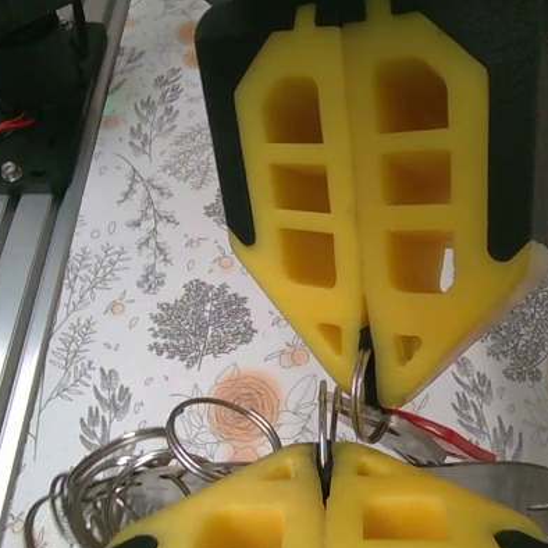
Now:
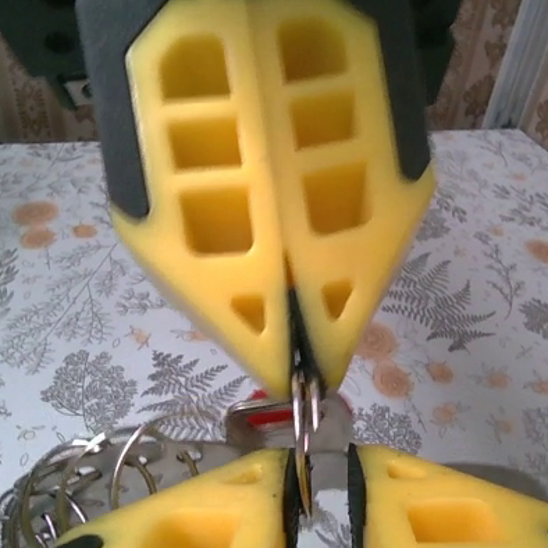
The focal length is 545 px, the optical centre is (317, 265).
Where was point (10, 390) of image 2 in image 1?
[178, 201]
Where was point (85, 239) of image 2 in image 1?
hidden
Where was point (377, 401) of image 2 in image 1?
hidden
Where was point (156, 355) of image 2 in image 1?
hidden
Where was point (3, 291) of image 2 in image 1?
[169, 108]
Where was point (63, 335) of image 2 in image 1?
hidden
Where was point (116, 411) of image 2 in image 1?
hidden
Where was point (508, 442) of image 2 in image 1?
out of view
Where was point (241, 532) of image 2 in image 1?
on the gripper
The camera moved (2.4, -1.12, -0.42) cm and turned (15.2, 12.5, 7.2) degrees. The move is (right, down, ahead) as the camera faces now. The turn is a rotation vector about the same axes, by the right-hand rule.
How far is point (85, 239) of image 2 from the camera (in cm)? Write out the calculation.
Same point in image 1: hidden, so can't triangulate
Estimated depth ~ 47.9 cm
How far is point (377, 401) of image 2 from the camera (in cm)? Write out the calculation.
Same point in image 1: hidden, so can't triangulate
Estimated depth ~ 37.9 cm
